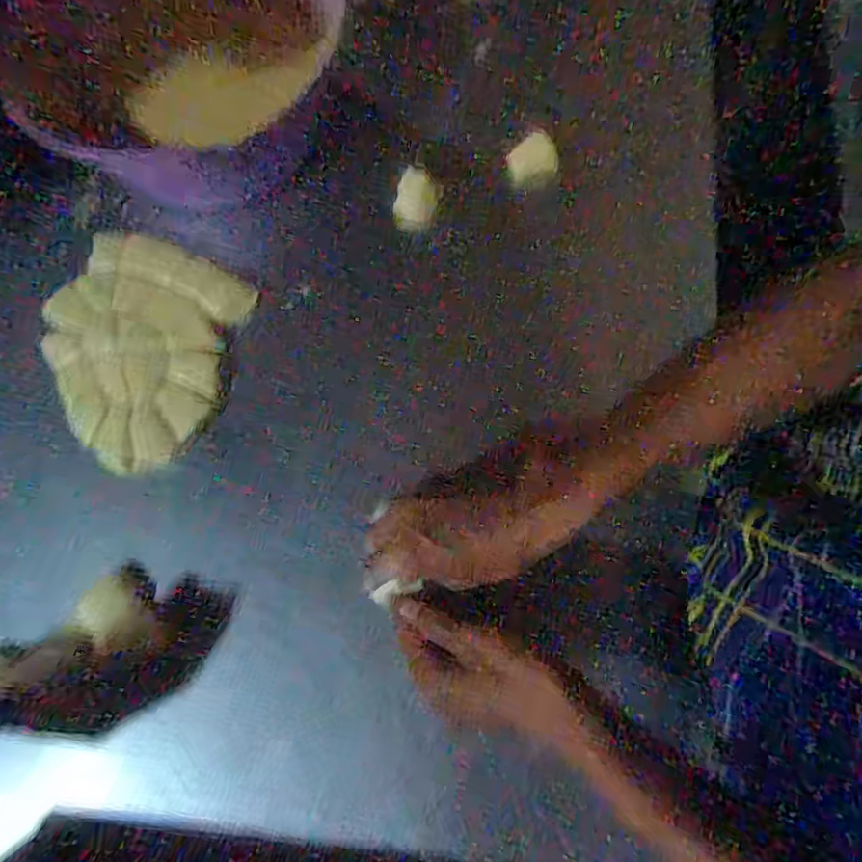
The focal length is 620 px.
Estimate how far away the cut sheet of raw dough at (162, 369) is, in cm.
53.4
